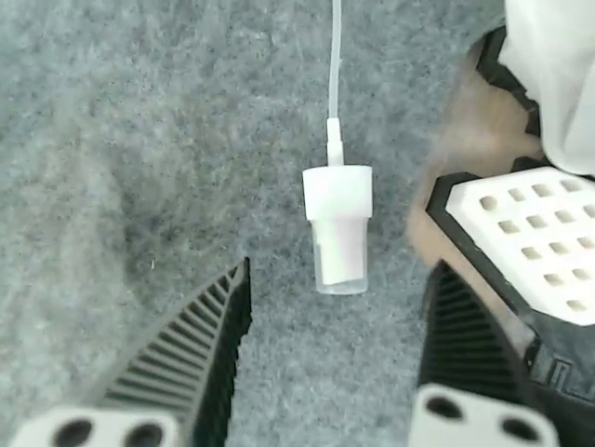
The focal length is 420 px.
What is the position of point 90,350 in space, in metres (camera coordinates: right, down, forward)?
(-0.076, 0.045, 0.155)

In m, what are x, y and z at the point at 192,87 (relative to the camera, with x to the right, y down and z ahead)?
(-0.037, -0.050, 0.148)

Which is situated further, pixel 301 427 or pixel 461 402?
pixel 301 427

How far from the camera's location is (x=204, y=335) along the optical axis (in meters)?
0.099

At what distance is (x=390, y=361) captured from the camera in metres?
0.148

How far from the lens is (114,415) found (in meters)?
0.072

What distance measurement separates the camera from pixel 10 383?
15.6 cm

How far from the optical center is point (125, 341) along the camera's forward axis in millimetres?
154

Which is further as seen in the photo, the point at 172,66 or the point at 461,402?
the point at 172,66

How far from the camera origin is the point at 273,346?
0.488 ft

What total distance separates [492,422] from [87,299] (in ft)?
0.452

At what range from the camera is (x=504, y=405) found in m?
0.076

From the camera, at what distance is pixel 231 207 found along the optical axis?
14.9 cm

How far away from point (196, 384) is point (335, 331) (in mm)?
72

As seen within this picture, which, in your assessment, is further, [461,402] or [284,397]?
[284,397]

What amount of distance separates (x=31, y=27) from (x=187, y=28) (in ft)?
0.190

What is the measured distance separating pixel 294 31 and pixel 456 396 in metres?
0.121

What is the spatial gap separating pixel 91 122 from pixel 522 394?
0.153 m

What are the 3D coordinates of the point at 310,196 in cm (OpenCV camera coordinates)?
(0.5, -1.1, 13.7)

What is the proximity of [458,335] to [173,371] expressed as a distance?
0.211 ft

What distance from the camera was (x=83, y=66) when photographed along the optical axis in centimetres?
15.0
